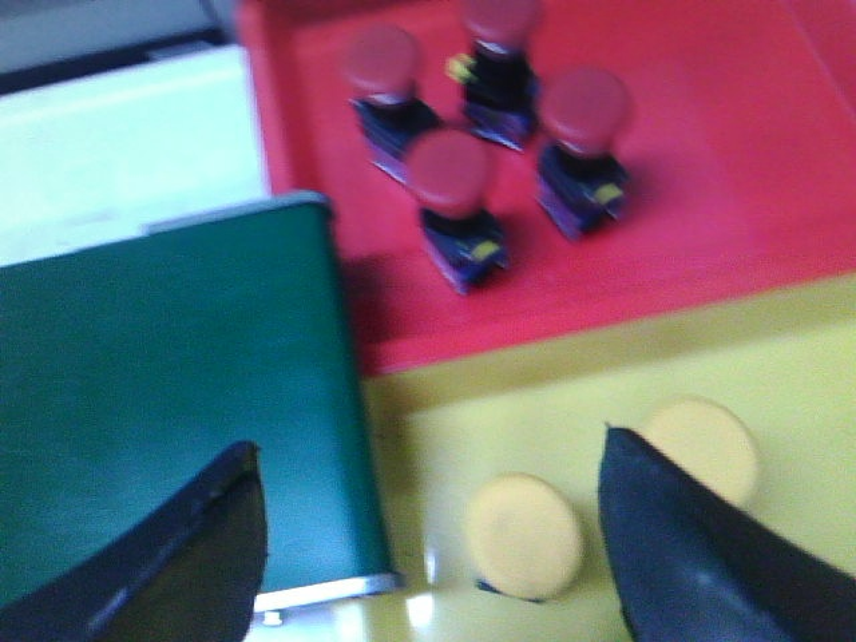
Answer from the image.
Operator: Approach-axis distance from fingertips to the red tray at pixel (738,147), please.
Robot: Looks like 26.2 cm.
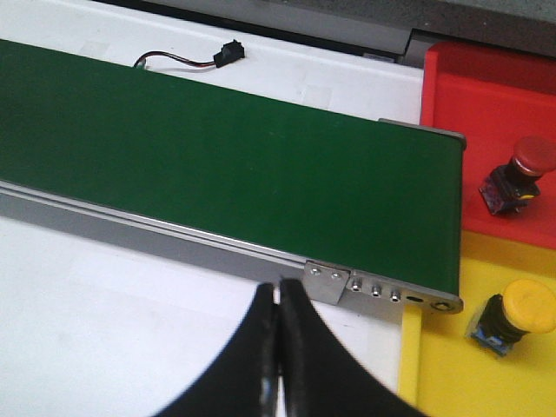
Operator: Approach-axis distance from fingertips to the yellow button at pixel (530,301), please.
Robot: Looks like 15.5 cm.
